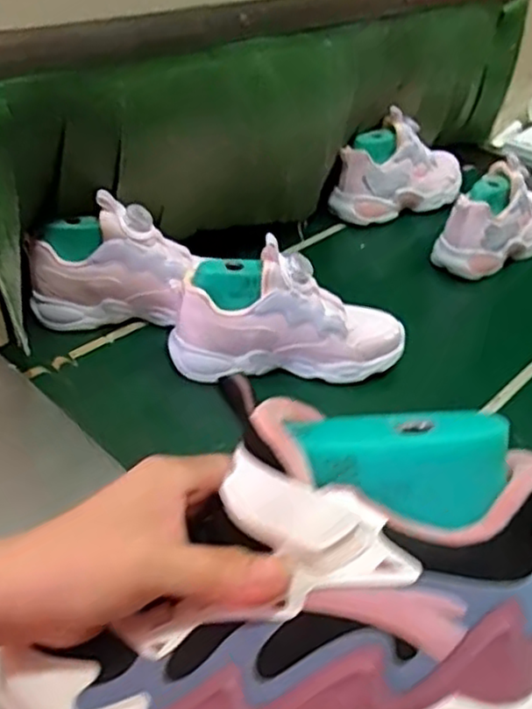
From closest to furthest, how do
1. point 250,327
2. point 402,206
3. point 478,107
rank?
point 250,327 → point 402,206 → point 478,107

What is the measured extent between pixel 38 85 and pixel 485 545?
0.464 m

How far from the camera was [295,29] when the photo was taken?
0.675 metres

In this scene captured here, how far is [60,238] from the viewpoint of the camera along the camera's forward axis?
64.0cm

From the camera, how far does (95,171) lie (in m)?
0.626

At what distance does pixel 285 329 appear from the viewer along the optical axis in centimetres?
60.8

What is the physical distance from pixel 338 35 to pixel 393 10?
0.282 feet

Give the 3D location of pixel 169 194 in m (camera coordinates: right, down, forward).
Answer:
(-0.096, -0.160, 0.710)

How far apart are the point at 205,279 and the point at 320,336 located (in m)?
0.113

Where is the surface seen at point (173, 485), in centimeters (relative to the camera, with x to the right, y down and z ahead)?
(-4.0, 5.7, 29.6)

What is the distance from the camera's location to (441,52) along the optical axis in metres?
0.855

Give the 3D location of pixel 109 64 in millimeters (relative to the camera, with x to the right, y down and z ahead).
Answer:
(-120, -223, 554)

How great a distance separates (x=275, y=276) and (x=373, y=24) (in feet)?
1.110

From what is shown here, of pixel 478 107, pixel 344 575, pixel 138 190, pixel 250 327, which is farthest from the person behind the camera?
pixel 478 107

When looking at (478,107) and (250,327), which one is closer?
(250,327)

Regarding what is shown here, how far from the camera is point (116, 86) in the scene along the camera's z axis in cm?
56.5

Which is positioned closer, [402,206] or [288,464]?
[288,464]

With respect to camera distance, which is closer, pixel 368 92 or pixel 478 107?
pixel 368 92

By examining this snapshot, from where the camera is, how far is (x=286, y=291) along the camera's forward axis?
59.1 centimetres

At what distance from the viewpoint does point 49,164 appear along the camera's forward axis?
602 millimetres

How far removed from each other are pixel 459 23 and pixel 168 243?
48.0 cm

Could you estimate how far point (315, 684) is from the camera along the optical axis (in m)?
0.263

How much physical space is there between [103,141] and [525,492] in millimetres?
477
